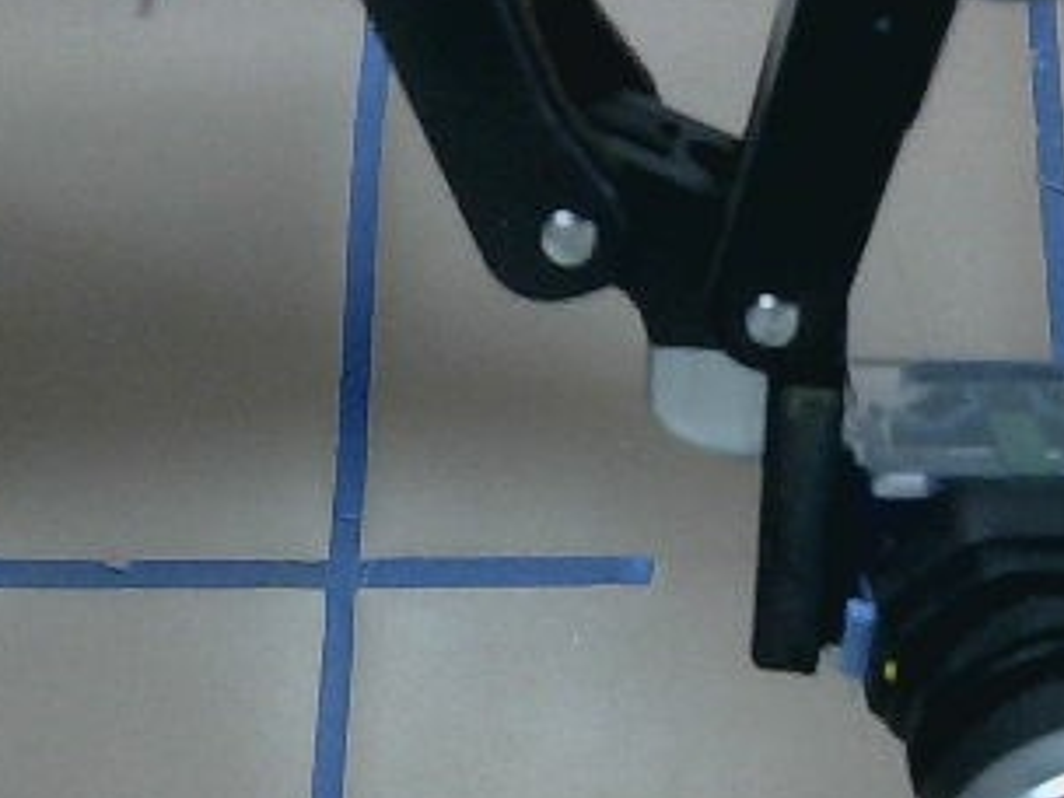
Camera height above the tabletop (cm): 50
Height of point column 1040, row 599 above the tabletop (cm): 32
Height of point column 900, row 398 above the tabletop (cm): 32
